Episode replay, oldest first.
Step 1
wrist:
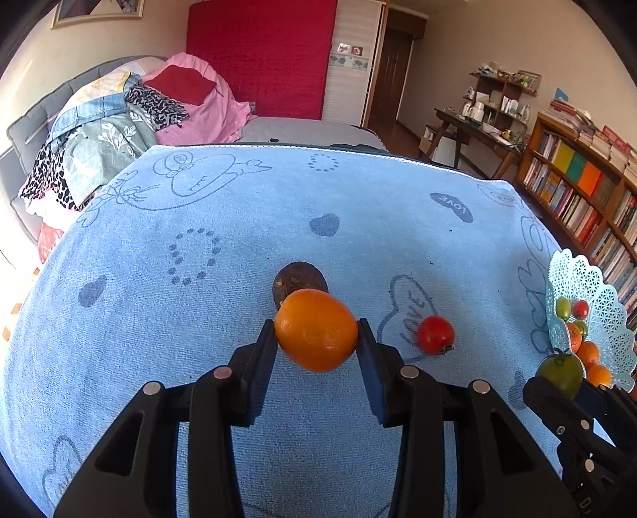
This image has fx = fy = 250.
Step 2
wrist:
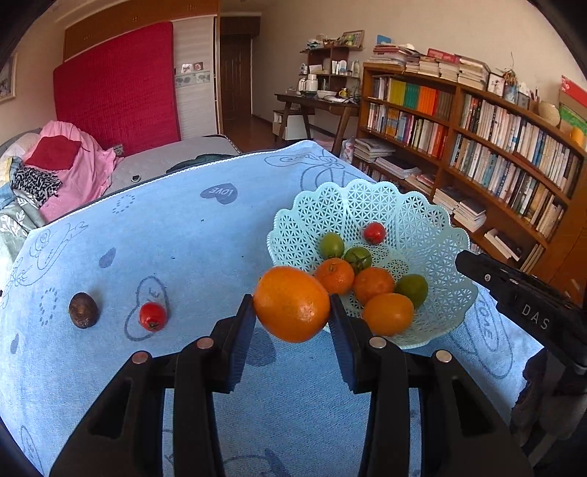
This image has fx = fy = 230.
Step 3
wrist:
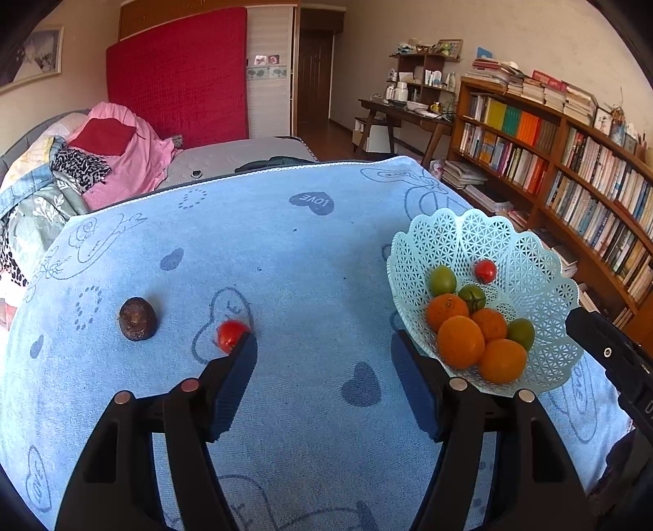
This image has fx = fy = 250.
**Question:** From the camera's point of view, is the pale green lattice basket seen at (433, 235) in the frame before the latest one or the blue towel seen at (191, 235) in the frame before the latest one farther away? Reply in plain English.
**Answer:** Depth comparison of the blue towel seen at (191, 235) in the frame before the latest one and the pale green lattice basket seen at (433, 235) in the frame before the latest one: the farther is the blue towel.

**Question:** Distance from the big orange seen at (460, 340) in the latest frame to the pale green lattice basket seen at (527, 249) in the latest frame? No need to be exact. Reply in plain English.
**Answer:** The direct distance between the pale green lattice basket seen at (527, 249) in the latest frame and the big orange seen at (460, 340) in the latest frame works out to 175 mm.

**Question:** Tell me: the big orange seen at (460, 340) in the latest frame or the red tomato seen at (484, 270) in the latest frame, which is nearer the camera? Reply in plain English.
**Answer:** Between the big orange seen at (460, 340) in the latest frame and the red tomato seen at (484, 270) in the latest frame, the lens is nearest to the big orange.

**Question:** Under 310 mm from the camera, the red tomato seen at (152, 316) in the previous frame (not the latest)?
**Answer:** Yes.

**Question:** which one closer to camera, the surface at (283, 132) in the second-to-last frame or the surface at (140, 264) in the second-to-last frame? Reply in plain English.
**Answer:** Comparing how far the surface at (283, 132) in the second-to-last frame and the surface at (140, 264) in the second-to-last frame are from the camera, the nearer is the surface at (140, 264) in the second-to-last frame.

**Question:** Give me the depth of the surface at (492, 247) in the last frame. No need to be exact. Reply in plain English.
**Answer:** In camera coordinates, the surface at (492, 247) in the last frame has a depth of 254 mm.

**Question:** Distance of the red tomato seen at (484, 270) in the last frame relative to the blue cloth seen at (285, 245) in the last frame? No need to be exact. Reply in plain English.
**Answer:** The vector from the blue cloth seen at (285, 245) in the last frame to the red tomato seen at (484, 270) in the last frame has a length of 231 mm.

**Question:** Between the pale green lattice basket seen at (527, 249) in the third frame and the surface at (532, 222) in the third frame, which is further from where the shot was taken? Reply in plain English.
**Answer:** In terms of distance to the camera, between the surface at (532, 222) in the third frame and the pale green lattice basket seen at (527, 249) in the third frame the larger belongs to the surface at (532, 222) in the third frame.

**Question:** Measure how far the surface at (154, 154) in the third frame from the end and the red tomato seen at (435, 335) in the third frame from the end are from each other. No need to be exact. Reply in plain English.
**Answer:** The distance from the surface at (154, 154) in the third frame from the end to the red tomato seen at (435, 335) in the third frame from the end is 491 mm.

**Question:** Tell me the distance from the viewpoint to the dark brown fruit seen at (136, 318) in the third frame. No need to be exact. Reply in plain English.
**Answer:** The z-distance from the camera to the dark brown fruit seen at (136, 318) in the third frame is 179 mm.

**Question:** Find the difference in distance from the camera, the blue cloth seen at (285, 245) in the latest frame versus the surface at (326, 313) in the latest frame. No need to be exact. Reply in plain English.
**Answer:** The blue cloth seen at (285, 245) in the latest frame sits deeper in the scene than the surface at (326, 313) in the latest frame, by 67 mm.

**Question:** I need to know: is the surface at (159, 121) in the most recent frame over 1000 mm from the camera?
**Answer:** Yes.

